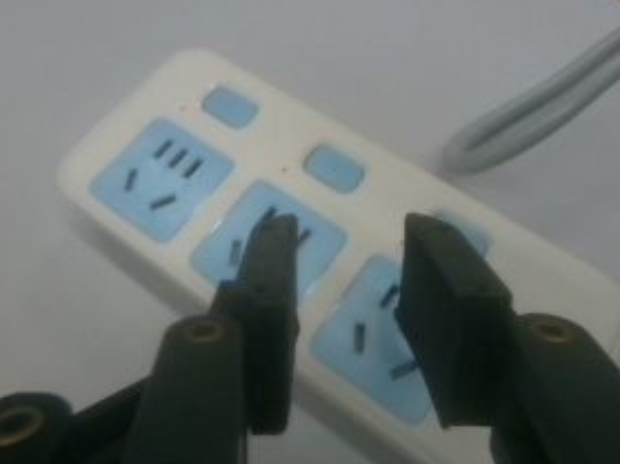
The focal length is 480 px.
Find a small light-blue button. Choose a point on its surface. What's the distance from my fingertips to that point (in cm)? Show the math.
Where the fingertips would meet: at (346, 249), depth ≈ 11.2 cm
Small light-blue button: at (334, 167), depth ≈ 14.9 cm
Forward = object depth - fingertip depth = 14.9 - 11.2 = 3.7 cm
Right of the fingertips ≈ -0.1 cm
Down from the fingertips ≈ -2.3 cm
Total distance = sqrt(forward^2 + right^2 + down^2) = sqrt(3.7^2 + (-0.1)^2 + (-2.3)^2) = 4.4 cm
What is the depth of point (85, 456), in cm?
6.0
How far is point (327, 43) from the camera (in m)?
0.210
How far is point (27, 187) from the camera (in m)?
0.185
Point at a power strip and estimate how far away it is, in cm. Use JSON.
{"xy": [212, 156], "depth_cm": 15.2}
